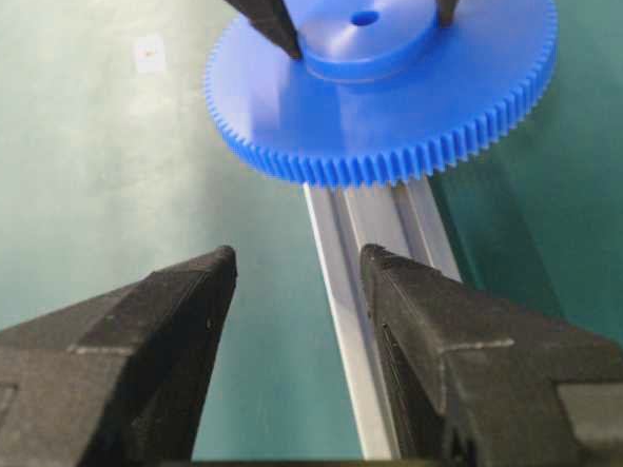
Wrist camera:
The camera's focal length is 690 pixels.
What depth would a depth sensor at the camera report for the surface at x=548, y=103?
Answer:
14.8 inches.
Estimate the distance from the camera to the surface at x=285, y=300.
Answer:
13.2 inches.
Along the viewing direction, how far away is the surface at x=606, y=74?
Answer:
14.9 inches.
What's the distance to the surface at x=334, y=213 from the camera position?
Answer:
13.6 inches.
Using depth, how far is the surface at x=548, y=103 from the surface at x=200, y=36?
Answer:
8.8 inches.
